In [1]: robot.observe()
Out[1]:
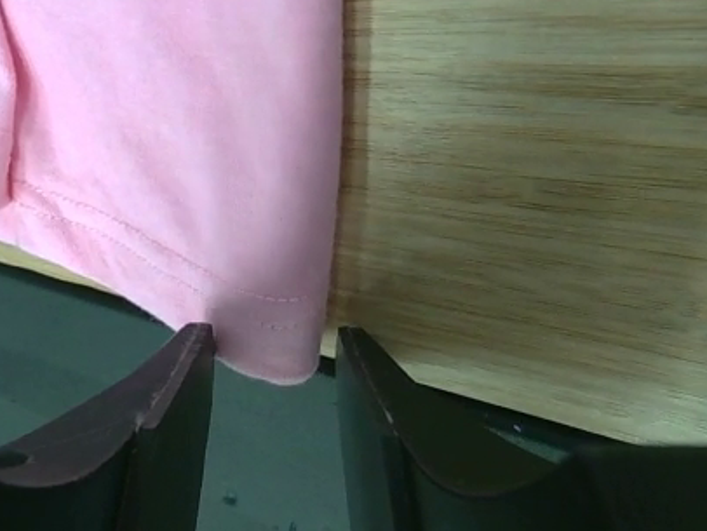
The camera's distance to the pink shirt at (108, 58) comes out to 0.14 m.
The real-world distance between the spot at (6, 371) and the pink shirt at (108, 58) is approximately 0.17 m.
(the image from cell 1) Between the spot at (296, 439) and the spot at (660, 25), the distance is 0.12 m.
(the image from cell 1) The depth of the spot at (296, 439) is 0.17 m.
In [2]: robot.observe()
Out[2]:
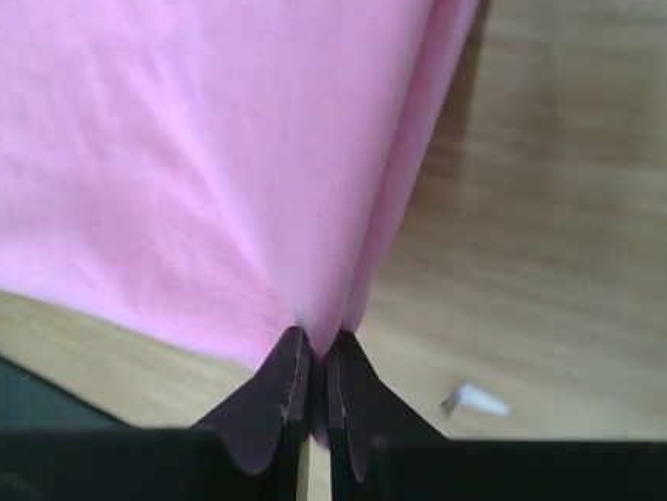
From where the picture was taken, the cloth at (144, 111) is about 0.18 m away.
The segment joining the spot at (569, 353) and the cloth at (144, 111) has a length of 0.14 m.
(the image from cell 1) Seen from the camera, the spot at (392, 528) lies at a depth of 0.07 m.
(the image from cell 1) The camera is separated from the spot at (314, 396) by 0.16 m.
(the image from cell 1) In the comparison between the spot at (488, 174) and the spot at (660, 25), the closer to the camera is the spot at (660, 25).
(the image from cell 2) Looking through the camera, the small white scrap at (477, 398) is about 0.18 m away.
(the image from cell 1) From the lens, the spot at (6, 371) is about 0.26 m away.
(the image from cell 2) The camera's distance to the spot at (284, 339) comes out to 0.13 m.
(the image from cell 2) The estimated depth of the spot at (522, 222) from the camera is 0.15 m.
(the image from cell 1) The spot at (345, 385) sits 0.12 m from the camera.
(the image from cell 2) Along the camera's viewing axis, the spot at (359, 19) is 0.14 m out.
